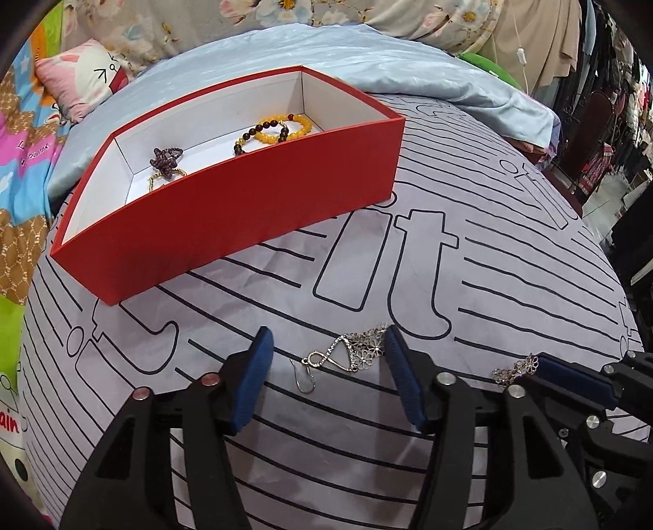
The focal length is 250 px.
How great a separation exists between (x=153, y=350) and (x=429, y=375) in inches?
5.72

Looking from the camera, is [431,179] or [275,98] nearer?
[431,179]

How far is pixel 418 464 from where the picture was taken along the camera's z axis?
3.46 inches

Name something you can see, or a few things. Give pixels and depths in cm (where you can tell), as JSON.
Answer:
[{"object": "yellow bracelet", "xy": [286, 126]}, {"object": "red box", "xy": [229, 228], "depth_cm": 13.5}, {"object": "grey lined bedsheet", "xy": [490, 285], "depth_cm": 13.8}]

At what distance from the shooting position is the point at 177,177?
204 millimetres

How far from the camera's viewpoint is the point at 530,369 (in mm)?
89

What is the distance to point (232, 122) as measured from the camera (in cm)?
23.7

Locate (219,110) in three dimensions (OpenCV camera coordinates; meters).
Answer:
(-0.117, -0.169, 0.219)

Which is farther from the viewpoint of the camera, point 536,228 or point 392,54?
point 392,54

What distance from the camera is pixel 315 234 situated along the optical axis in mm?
159

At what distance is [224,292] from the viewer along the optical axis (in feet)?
0.453

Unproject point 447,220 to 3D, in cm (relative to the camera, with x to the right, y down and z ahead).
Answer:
(8.8, -3.3, 16.7)

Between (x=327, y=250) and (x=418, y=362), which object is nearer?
(x=418, y=362)

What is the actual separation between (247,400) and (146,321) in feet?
0.331

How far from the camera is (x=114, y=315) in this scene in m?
0.127

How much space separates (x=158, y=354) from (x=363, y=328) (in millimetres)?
120

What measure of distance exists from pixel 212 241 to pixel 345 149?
0.092 m

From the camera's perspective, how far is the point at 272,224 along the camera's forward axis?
14.8 centimetres
